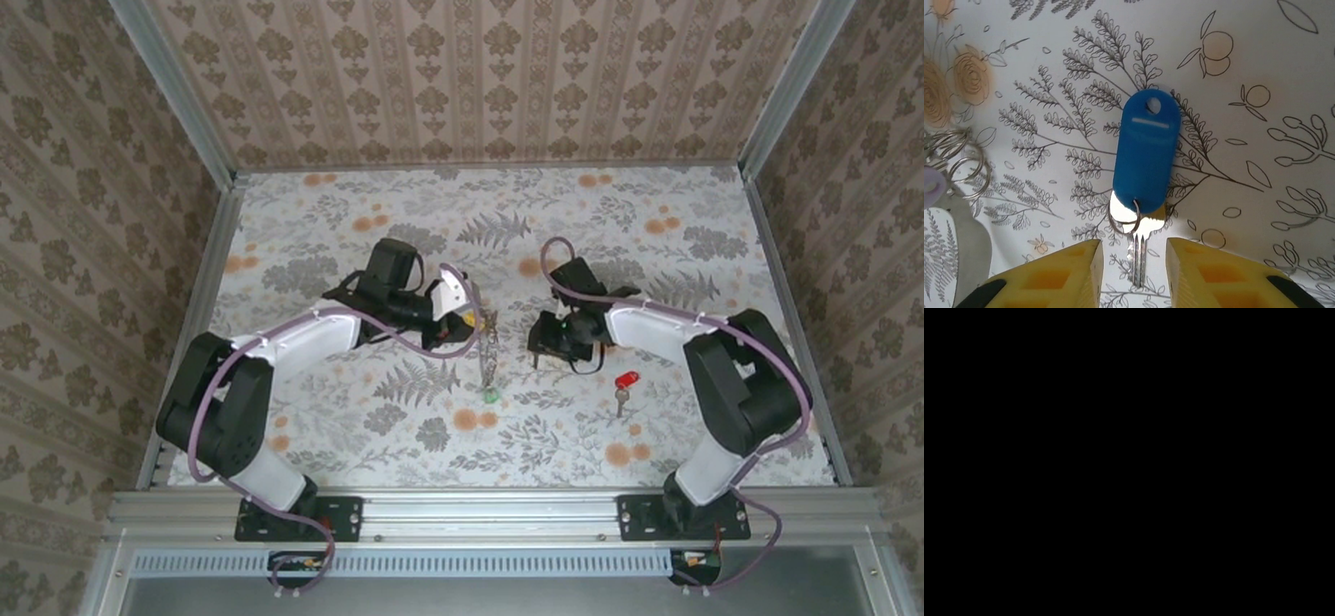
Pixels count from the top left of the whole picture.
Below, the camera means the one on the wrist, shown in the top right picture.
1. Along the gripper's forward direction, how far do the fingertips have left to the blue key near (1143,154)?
1.6 cm
